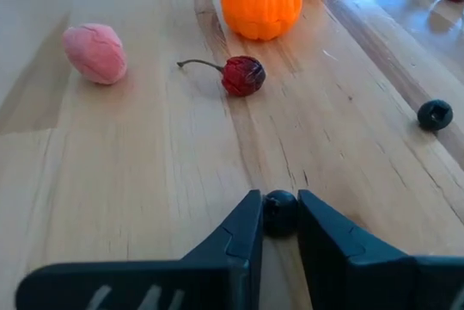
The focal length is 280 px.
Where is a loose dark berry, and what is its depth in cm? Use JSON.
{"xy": [436, 115], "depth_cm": 14.0}
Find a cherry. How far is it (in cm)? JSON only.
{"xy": [243, 75], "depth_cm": 14.5}
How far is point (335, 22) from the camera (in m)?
0.20
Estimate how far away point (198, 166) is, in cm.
12.4
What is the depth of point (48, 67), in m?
0.17
